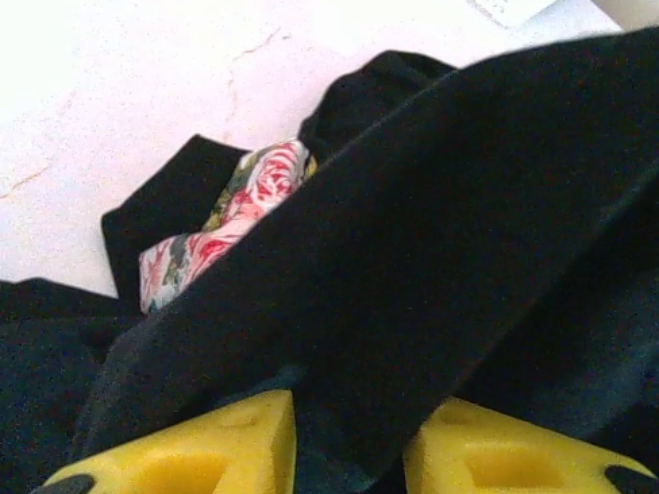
From the lens, point (276, 369) is about 8.8 cm away.
The 3D distance between the black cloth at (449, 249) and point (80, 330) comes to 23.1 cm.
The distance between the lens and the black cloth at (449, 249) is 7.1 cm.
From where the picture was taken, point (467, 247) is about 6.9 cm away.
